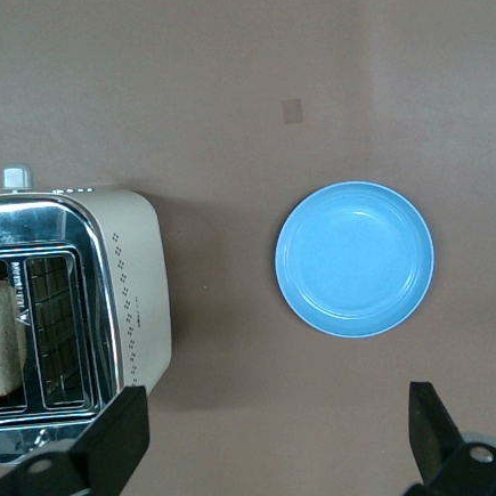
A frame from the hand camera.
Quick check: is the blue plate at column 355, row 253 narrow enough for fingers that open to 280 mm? Yes
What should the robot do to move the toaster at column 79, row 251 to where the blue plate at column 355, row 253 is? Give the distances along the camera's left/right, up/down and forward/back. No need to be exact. Right 259 mm / down 13 mm / forward 184 mm
